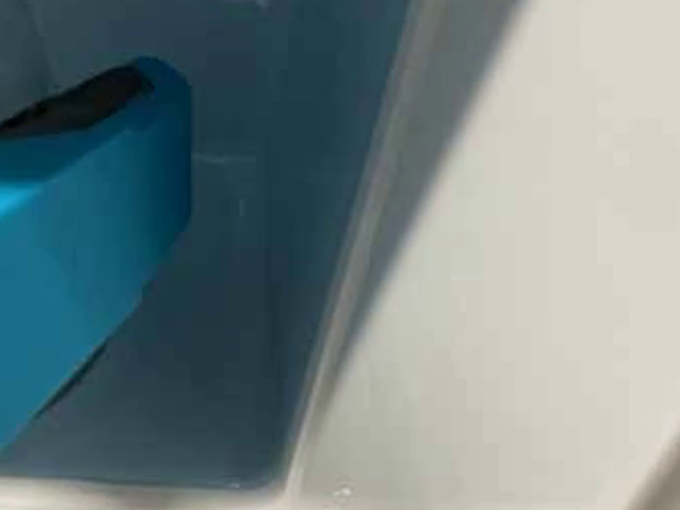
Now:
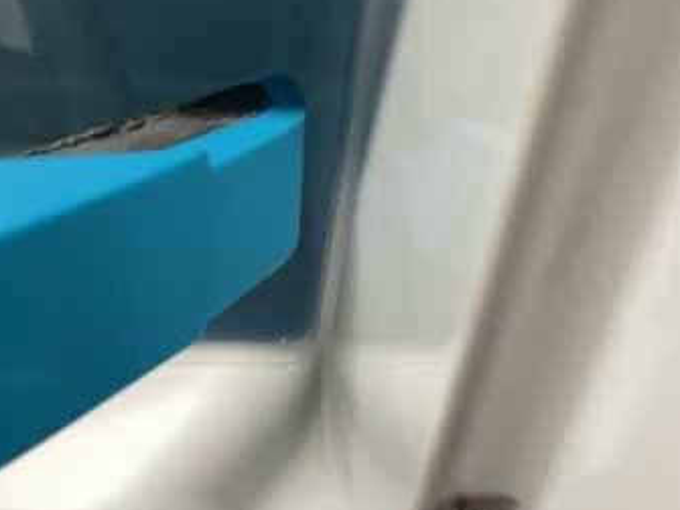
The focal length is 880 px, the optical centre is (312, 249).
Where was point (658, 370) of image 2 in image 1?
out of view
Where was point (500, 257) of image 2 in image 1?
out of view
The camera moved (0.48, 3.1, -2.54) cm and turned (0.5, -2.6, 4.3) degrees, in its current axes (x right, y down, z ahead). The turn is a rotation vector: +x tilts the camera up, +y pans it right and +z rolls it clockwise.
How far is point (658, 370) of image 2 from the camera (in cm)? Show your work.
Same point in image 1: out of view, so can't triangulate
Depth ≈ 9.4 cm
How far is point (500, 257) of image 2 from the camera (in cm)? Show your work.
Same point in image 1: out of view, so can't triangulate
Depth ≈ 10.2 cm
